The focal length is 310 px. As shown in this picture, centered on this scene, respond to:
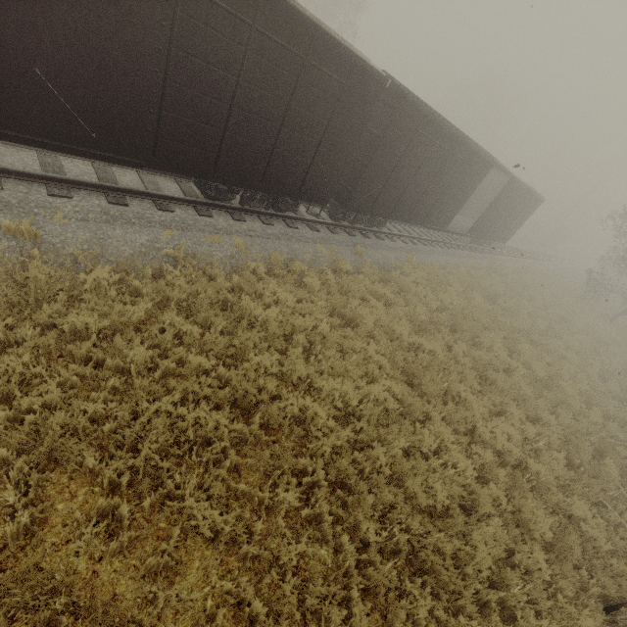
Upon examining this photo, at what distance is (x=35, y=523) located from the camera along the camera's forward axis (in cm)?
333

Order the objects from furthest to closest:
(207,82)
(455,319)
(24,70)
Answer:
(455,319), (207,82), (24,70)

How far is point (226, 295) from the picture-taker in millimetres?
7066

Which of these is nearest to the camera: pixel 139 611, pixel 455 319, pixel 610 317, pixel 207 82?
pixel 139 611

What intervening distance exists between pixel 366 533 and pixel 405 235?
14.0m

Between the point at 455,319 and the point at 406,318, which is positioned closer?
the point at 406,318

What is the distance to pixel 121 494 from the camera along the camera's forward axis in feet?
12.5

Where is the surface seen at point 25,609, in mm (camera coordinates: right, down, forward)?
(-2653, 2734, 2893)

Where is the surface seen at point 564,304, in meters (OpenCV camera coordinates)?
(19.76, -0.73, 24.66)

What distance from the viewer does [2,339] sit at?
4113 mm

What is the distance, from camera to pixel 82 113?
5383 mm

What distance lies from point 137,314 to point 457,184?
13790 millimetres

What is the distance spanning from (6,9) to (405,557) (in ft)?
30.6

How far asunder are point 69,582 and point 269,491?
2341 millimetres

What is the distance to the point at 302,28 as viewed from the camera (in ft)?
20.8

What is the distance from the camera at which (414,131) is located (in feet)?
33.2

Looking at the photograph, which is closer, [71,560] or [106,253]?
[71,560]

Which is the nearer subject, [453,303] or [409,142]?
[409,142]

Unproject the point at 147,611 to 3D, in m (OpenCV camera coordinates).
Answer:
(-1.57, 2.82, 2.96)

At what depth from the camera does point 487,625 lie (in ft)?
13.7

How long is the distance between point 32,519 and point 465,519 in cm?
617

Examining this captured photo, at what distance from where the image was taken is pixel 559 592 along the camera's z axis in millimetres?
5324

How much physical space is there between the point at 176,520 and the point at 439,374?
6.78 metres
